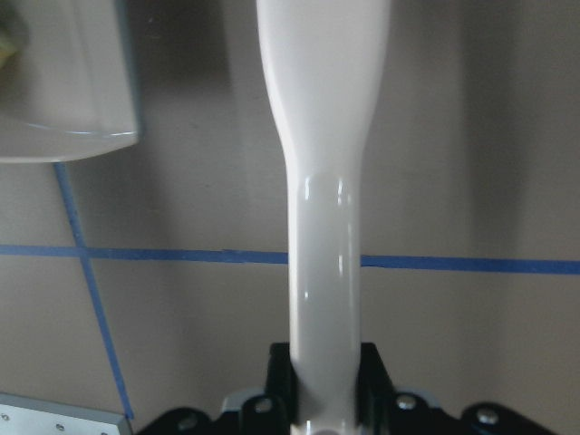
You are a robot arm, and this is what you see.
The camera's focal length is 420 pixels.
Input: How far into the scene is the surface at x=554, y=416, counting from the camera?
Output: 30.2 centimeters
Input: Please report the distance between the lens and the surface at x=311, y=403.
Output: 13.0 centimeters
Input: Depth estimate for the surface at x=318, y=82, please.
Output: 12.5 centimeters
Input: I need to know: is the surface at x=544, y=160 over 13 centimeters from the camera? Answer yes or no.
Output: yes
